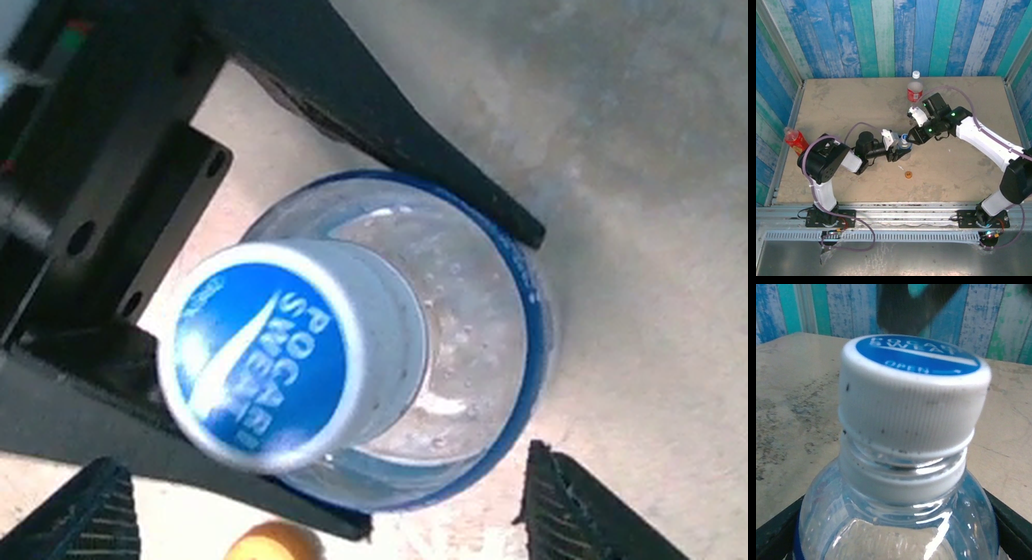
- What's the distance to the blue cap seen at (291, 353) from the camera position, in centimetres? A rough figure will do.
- The scene depth at the blue cap seen at (291, 353) is 10 cm.
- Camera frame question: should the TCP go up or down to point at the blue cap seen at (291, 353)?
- For the jaws to point directly at the blue cap seen at (291, 353), the camera frame direction is up.
